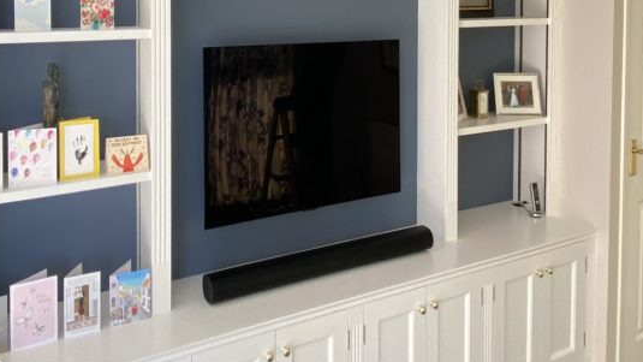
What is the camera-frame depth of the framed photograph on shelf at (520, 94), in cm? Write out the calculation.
Opposite edges: (493, 94), (541, 94)
Physical size parallel to the image plane ≈ 21.9 cm
Size in the image = 541 − 493 = 48 px
Focal length ≈ 790 px
Distance = focal length × physical size ÷ size in the image = 790 × 21.9 ÷ 48 = 360.4 cm
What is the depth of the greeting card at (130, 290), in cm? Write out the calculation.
Opposite edges: (129, 263), (129, 322)
Physical size parallel to the image plane ≈ 18.8 cm
Size in the image = 322 − 263 = 59 px
Distance = focal length × physical size ÷ size in the image = 790 × 18.8 ÷ 59 = 251.7 cm
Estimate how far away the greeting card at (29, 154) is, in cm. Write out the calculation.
Opposite edges: (32, 126), (32, 188)
Physical size parallel to the image plane ≈ 18.2 cm
Size in the image = 188 − 126 = 62 px
Distance = focal length × physical size ÷ size in the image = 790 × 18.2 ÷ 62 = 231.9 cm
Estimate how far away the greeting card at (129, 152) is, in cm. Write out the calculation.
Opposite edges: (104, 154), (149, 154)
Physical size parallel to the image plane ≈ 14.0 cm
Size in the image = 149 − 104 = 45 px
Distance = focal length × physical size ÷ size in the image = 790 × 14.0 ÷ 45 = 245.8 cm
